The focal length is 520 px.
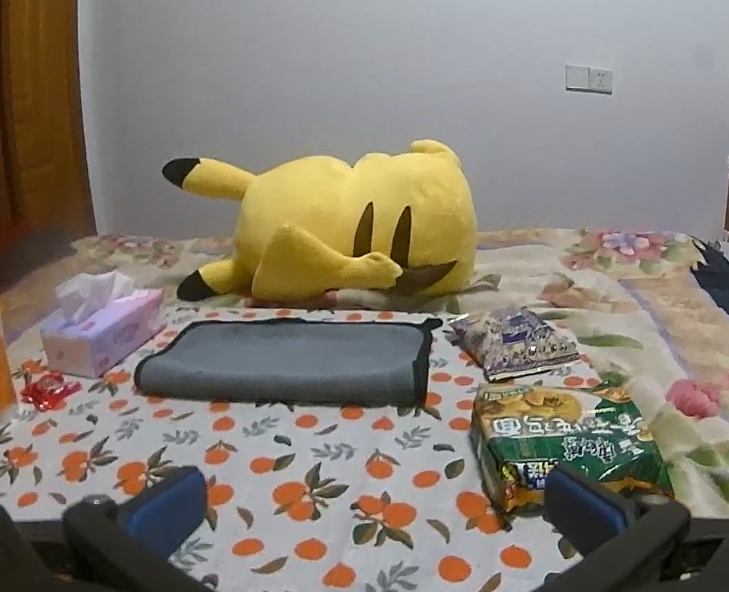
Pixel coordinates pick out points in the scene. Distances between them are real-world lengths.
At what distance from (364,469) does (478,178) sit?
4.953 ft

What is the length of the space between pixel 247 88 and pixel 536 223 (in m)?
1.15

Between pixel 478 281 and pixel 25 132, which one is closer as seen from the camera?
pixel 478 281

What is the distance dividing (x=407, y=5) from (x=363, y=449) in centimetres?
163.0

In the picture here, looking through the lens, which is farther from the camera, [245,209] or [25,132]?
[25,132]

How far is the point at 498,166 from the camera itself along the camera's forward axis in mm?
1700

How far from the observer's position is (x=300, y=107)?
5.705 feet

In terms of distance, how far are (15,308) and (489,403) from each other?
2.558 feet

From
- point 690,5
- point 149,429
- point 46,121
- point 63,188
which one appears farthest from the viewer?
point 63,188

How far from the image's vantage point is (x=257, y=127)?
5.852 feet

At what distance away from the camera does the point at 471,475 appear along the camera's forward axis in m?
0.36

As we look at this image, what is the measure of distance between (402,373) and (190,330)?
0.29 metres

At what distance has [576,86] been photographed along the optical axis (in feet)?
5.12

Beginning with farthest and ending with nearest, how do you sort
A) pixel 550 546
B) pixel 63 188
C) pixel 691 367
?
pixel 63 188, pixel 691 367, pixel 550 546

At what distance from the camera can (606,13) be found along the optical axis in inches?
57.01

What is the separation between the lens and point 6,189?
0.92 meters

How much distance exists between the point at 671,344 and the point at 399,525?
48.5 centimetres

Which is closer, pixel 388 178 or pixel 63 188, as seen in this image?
pixel 388 178

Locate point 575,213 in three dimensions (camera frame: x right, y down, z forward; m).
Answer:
(0.745, -0.307, 1.703)

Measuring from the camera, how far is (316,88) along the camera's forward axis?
1.71 metres

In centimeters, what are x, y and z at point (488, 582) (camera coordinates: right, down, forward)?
(7.3, 16.7, 26.1)

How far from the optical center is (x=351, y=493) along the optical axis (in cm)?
34.9

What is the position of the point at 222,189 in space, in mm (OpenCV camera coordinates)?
(-228, -174, 797)
